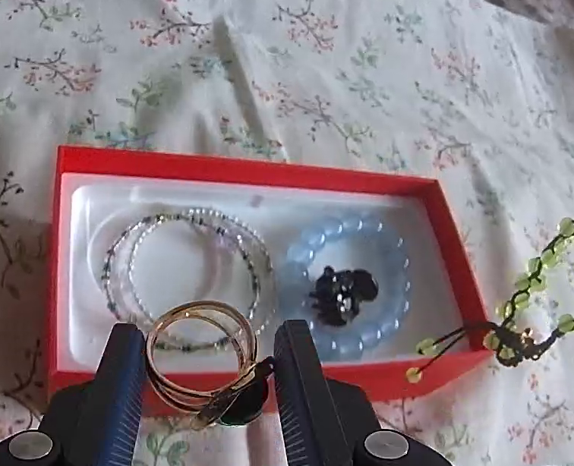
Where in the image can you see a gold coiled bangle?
(203, 354)

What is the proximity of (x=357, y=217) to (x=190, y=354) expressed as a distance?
10.1 cm

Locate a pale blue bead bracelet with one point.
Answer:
(354, 275)

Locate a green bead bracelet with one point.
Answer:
(567, 294)

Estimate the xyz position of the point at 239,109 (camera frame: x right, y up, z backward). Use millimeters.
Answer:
(-28, 75, -333)

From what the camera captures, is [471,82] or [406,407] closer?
[406,407]

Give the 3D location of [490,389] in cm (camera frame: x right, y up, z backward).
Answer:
(11.0, -8.4, -27.9)

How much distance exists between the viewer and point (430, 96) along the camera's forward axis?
1.497 ft

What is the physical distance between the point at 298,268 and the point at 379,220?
0.053 m

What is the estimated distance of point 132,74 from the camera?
326mm

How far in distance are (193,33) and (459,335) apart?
275mm

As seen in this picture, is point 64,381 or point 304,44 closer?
point 64,381

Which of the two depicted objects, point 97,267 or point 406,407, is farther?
point 406,407

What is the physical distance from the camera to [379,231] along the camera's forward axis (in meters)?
0.259

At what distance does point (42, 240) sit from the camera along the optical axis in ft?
0.774

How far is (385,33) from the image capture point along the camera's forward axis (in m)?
0.459

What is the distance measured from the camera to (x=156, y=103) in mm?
310

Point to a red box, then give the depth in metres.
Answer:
(237, 165), 0.232 metres

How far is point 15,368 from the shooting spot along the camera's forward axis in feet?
0.652

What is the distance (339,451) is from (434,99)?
0.414 metres

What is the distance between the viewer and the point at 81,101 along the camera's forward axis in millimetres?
287
